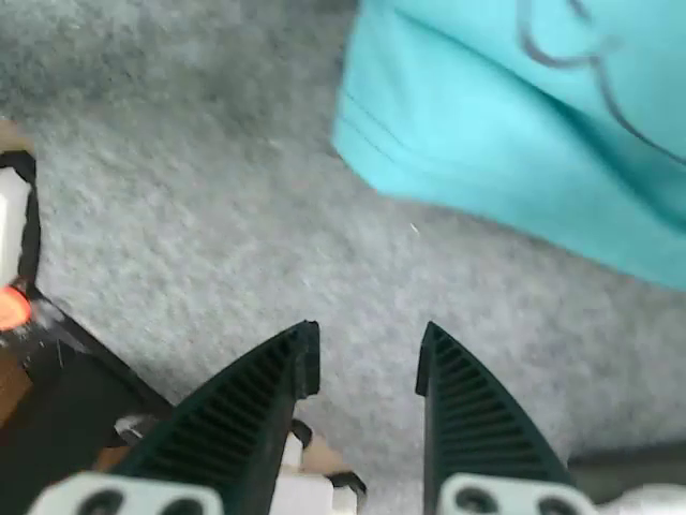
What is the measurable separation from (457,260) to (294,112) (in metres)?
0.09

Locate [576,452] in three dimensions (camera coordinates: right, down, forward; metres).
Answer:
(0.120, 0.104, 0.261)

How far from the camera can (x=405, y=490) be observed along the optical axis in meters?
0.29

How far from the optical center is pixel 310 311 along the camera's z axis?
0.22 metres

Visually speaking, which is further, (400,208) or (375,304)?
(375,304)

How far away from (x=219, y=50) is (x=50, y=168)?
8.2 centimetres

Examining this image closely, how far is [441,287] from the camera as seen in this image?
0.677ft

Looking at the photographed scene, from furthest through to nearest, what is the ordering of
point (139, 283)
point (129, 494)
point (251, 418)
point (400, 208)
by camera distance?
point (139, 283) → point (400, 208) → point (251, 418) → point (129, 494)

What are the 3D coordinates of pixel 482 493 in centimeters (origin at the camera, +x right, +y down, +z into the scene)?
(2.0, 3.6, 7.4)

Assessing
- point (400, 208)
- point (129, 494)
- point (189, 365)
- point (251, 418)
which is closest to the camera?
point (129, 494)

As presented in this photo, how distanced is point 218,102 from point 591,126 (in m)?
0.13

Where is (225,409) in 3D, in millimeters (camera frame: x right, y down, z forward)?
(-25, 30, 95)

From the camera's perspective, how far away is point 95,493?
69mm

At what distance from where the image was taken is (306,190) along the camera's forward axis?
0.18m

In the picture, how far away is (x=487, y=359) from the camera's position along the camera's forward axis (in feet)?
0.75

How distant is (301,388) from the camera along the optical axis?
0.396 feet

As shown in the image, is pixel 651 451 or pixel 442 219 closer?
pixel 442 219

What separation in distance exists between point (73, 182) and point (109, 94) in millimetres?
40

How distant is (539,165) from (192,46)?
0.12 meters

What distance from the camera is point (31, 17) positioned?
0.513 feet

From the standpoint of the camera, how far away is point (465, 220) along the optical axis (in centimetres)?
19.0

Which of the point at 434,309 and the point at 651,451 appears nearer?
the point at 434,309

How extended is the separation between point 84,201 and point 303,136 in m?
0.09
